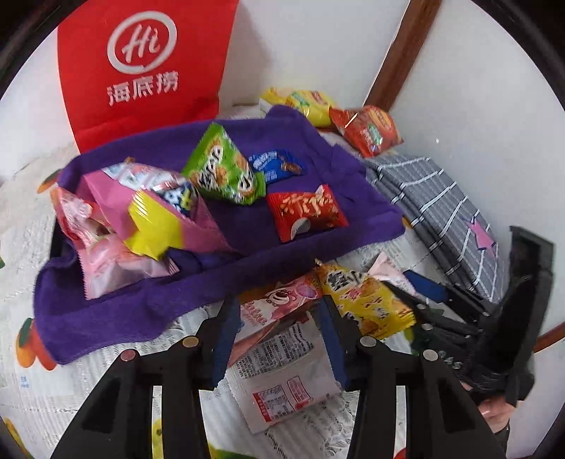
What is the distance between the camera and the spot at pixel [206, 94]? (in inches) ~9.2 inches
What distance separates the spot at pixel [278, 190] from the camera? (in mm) ~228 millimetres
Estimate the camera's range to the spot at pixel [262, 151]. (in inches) ~10.3 inches
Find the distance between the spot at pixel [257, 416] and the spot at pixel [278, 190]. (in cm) ~20.9 centimetres
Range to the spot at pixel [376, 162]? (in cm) ~28.1 centimetres
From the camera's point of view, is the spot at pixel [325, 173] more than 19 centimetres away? yes
